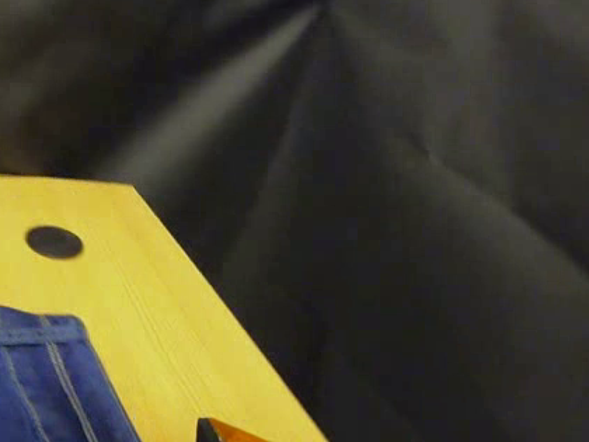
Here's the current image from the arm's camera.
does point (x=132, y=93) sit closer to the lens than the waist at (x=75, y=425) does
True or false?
False.

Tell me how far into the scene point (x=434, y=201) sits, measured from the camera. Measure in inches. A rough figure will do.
24 in.

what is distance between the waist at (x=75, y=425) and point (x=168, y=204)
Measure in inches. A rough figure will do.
18 in.

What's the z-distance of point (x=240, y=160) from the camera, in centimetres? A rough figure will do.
65 cm.

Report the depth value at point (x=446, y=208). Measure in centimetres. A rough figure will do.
60 cm.

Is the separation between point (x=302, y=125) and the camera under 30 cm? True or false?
False.

